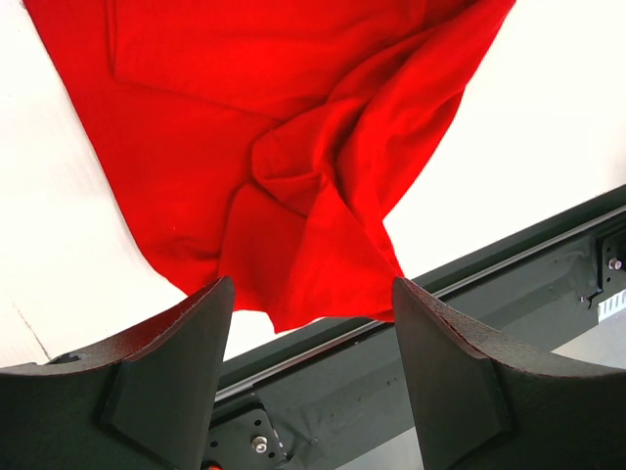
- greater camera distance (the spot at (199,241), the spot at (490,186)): spot at (490,186)
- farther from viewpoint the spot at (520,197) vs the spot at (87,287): spot at (520,197)
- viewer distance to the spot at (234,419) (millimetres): 332
